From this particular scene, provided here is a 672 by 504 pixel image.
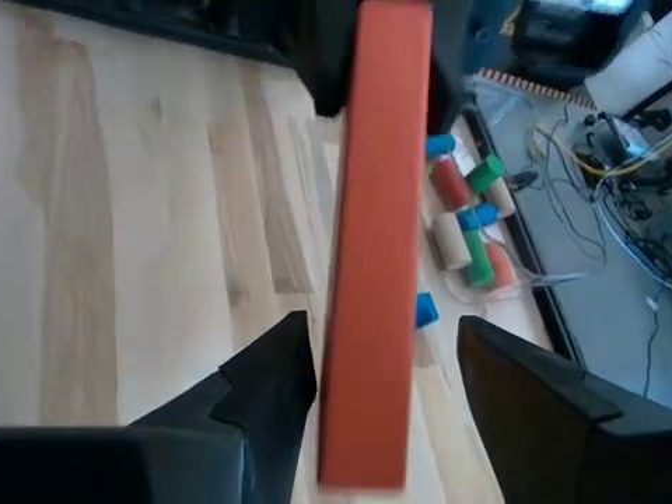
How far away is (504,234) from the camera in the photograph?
616 millimetres

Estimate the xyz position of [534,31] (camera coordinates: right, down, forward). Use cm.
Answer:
(7.6, -8.5, 17.2)

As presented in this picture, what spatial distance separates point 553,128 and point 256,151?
2847mm

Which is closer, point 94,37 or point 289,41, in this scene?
point 289,41

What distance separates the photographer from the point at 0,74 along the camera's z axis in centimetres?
38.1

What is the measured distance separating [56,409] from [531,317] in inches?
20.05

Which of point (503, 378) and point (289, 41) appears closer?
point (503, 378)

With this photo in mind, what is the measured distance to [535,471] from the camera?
71 mm

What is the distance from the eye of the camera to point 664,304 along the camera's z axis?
2526 millimetres

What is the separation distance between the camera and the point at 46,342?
1.028 ft

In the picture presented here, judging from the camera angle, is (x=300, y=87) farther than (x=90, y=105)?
Yes

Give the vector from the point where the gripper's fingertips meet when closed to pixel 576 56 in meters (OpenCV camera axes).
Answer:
(0.080, -0.095, 0.065)

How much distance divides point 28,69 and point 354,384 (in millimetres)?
457

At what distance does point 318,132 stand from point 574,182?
8.407ft

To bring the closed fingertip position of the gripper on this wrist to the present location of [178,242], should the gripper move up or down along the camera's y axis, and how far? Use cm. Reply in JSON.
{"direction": "up", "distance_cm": 2.7}

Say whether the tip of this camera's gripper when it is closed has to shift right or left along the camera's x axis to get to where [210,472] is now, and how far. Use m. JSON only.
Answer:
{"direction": "left", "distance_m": 0.027}

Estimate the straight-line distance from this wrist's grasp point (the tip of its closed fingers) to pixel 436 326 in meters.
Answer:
0.395

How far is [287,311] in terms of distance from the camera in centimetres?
41.2

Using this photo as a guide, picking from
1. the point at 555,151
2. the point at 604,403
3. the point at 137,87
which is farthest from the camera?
the point at 555,151

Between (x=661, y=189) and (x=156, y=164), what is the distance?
3.450m

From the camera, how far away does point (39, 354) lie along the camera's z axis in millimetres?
308

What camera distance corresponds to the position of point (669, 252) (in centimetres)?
284.3

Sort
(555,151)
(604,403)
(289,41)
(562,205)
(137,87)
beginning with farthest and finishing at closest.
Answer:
(555,151)
(562,205)
(137,87)
(289,41)
(604,403)

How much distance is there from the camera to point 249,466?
6.2 centimetres

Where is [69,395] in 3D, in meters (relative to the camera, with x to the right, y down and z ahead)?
(-0.179, 0.096, 0.306)

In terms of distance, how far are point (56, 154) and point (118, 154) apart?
0.152 feet

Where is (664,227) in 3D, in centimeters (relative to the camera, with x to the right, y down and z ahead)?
(213.3, -16.0, 288.0)
